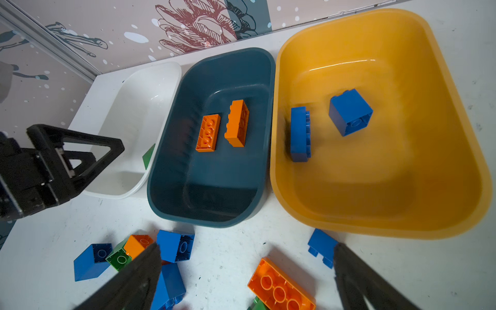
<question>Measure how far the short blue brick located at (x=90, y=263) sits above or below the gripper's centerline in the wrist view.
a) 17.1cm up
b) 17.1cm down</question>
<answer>b</answer>
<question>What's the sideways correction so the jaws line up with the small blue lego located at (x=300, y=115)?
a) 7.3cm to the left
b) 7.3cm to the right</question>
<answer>b</answer>
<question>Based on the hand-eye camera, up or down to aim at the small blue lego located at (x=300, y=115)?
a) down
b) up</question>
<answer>b</answer>
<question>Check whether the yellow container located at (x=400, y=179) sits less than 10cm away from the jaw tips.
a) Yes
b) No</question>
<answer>b</answer>
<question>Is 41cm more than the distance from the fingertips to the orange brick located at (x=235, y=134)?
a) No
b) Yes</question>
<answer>b</answer>
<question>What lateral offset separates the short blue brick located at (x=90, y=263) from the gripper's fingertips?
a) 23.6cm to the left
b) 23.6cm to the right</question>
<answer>a</answer>
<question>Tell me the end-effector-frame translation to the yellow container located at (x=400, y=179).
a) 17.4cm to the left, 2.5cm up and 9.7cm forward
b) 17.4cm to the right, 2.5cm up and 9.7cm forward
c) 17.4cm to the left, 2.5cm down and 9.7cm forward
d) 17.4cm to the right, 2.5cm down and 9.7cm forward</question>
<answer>d</answer>
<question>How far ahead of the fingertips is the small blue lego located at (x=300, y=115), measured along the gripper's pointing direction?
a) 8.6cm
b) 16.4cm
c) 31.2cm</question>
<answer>b</answer>
